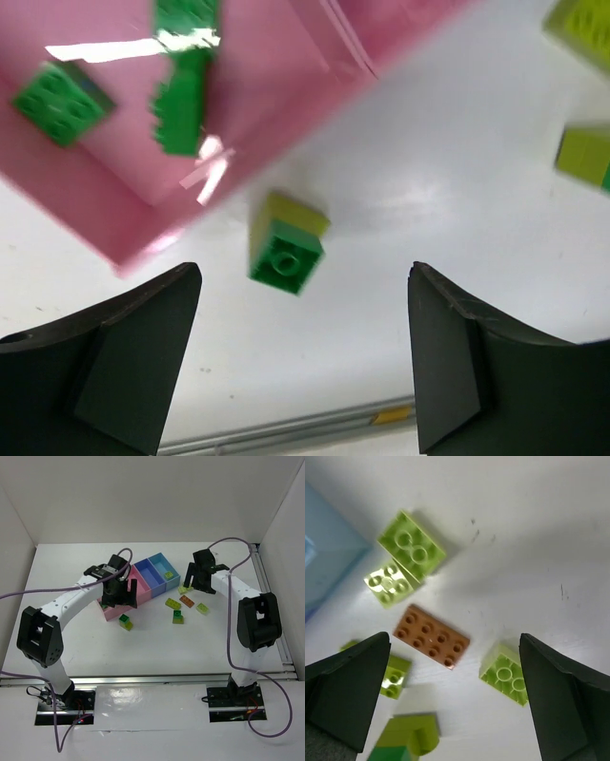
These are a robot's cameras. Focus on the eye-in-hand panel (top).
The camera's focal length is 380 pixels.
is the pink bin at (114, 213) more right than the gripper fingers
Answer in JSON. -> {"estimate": false}
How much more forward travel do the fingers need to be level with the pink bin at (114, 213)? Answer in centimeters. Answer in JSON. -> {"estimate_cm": 5.3}
